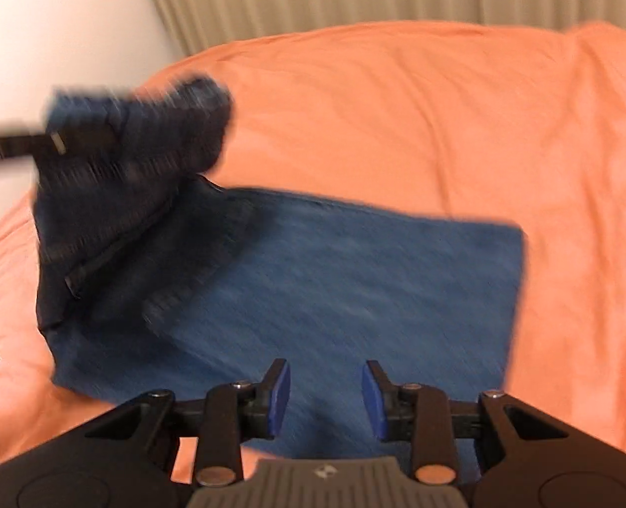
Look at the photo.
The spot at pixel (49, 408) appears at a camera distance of 25.1 cm.
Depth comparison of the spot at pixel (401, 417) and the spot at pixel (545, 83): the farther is the spot at pixel (545, 83).
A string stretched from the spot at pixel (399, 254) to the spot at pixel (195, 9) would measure 172.3 cm.
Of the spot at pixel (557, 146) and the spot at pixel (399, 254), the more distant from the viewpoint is the spot at pixel (557, 146).
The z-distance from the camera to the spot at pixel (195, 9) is 140.6 cm.
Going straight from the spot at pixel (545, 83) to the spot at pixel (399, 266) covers 45.2 cm.
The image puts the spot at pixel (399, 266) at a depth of 29.0 cm.
